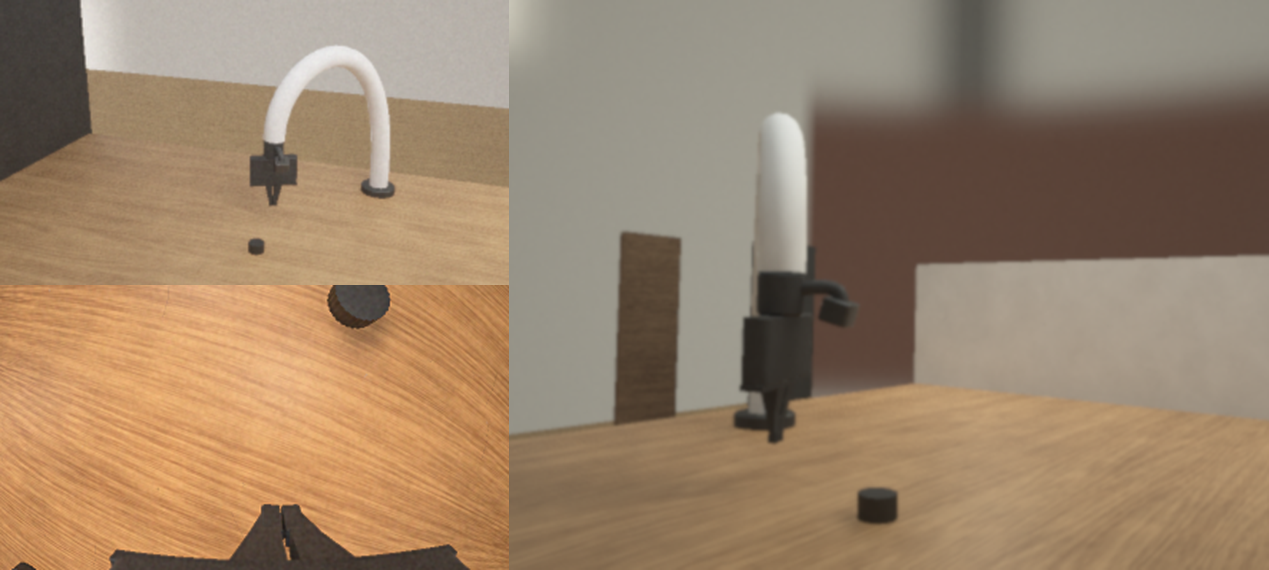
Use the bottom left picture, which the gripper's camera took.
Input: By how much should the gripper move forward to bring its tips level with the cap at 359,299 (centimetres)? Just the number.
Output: 2.1
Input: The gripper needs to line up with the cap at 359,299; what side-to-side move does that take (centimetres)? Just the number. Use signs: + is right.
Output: +4.5
